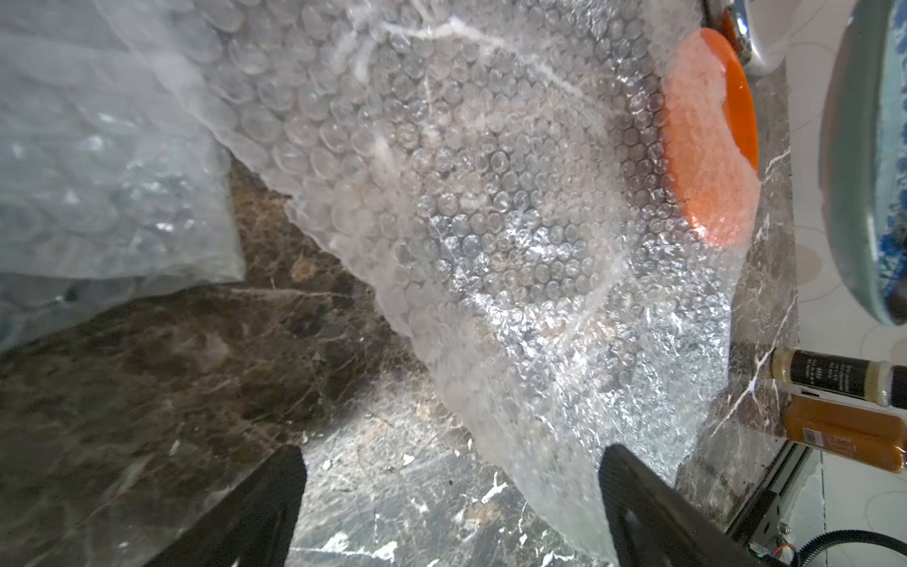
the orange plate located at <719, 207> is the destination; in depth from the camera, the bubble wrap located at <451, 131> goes farther
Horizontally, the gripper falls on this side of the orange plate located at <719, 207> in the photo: left
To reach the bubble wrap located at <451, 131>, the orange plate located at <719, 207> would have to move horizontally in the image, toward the left.
